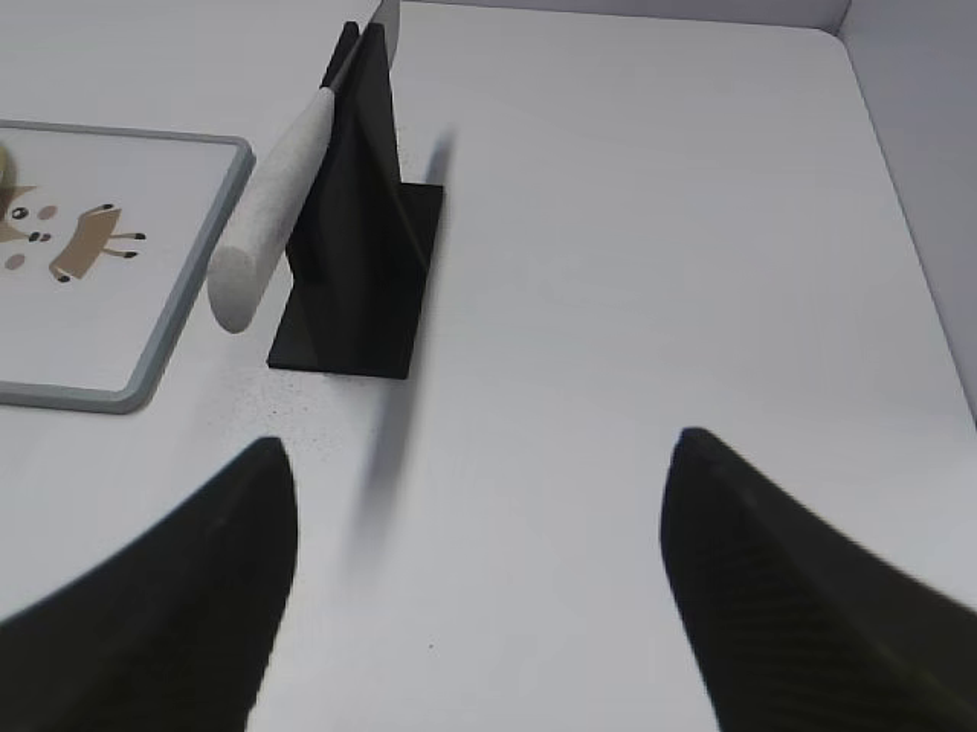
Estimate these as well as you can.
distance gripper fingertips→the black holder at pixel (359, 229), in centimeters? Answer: ~30.2 cm
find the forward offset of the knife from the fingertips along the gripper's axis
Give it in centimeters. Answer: ~18.9 cm
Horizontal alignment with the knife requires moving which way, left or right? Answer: left
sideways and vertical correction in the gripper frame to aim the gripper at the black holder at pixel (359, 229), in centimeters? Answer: left: 6.2 cm, then down: 4.0 cm
